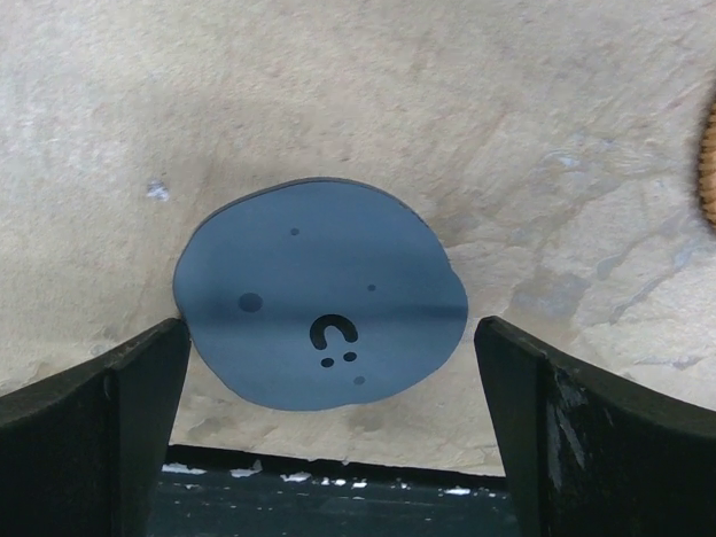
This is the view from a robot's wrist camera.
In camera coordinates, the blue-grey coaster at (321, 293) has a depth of 14 cm.
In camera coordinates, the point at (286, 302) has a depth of 14 cm.
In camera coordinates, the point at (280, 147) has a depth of 13 cm.
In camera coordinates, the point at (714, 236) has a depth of 16 cm.
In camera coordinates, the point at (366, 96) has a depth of 12 cm.
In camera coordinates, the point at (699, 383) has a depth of 19 cm.
